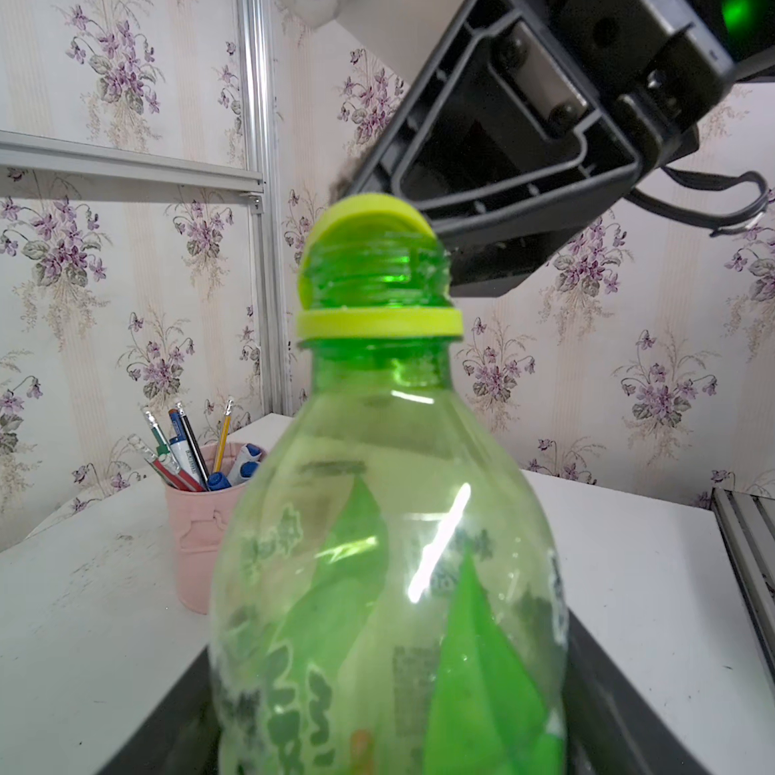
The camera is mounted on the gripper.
Looking at this frame, how far are the fingertips from the pink pen cup @ x=199, y=529? Give it in millimetres. A rough figure will do. Return JSON.
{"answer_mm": 336}
